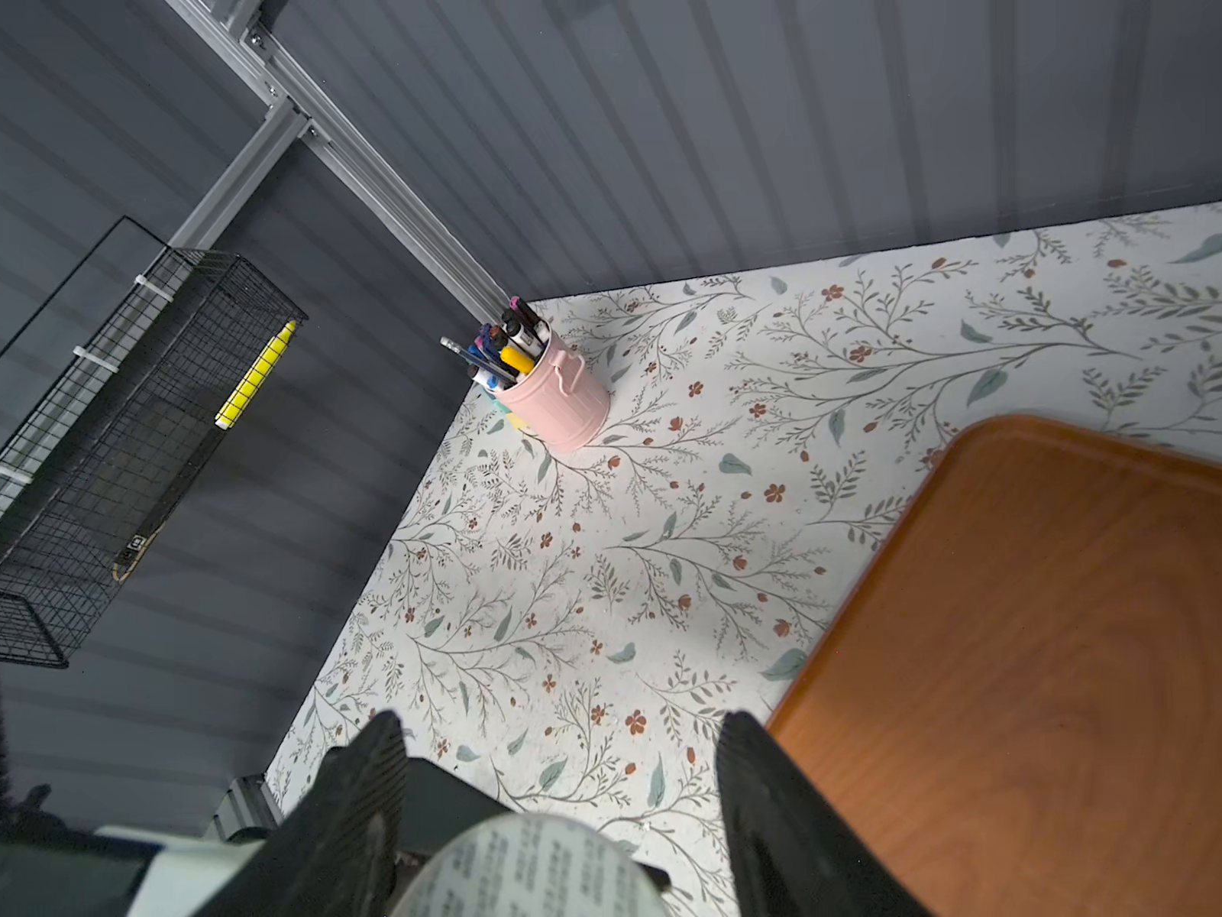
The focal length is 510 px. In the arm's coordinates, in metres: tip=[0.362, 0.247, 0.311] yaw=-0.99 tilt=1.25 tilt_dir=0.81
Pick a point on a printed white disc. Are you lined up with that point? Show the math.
Printed white disc: at (531, 870)
Spot straight below the gripper: (878, 869)
Gap right in the image ≈ -0.009 m
Gap up in the image ≈ -0.017 m
Image right, in the arm's axes = (cos(yaw), sin(yaw)) = (cos(-0.99), sin(-0.99)) = (0.549, -0.836)
Image up, in the arm's axes = (-sin(yaw), cos(yaw)) = (0.836, 0.549)
Move = gap right · image right + gap up · image up = -0.009 · (0.549, -0.836) + (-0.017) · (0.836, 0.549) = (-0.019, -0.002) m
Target = tip + move = (0.362, 0.247) + (-0.019, -0.002) = (0.343, 0.245) m
Length of the move = √((-0.019)² + (-0.002)²) = 0.019 m
Lined up (within 0.02 m)? 0.019 < 0.02, so yes
